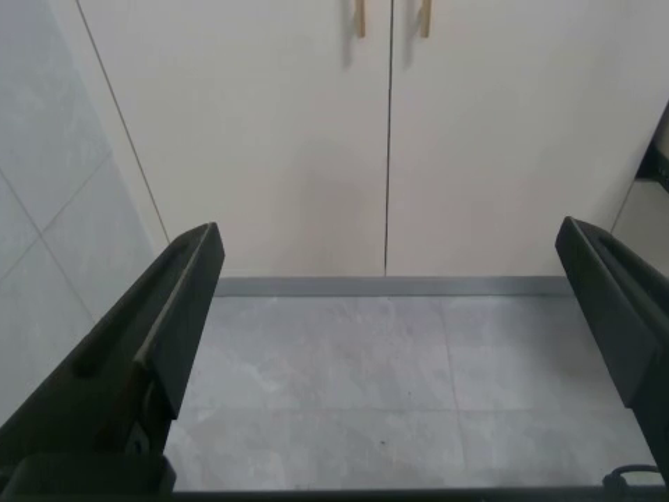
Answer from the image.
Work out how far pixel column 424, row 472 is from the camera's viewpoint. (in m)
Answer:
Estimated at 0.717 metres.
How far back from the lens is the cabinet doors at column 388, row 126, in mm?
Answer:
700 millimetres, roughly.
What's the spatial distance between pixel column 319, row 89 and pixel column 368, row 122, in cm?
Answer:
Close to 8.9 centimetres.
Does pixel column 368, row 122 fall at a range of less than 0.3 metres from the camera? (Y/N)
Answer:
N
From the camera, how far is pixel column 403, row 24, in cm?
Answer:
Roughly 59.7 centimetres from the viewpoint.
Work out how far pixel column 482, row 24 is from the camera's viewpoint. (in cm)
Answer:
59.0 centimetres.
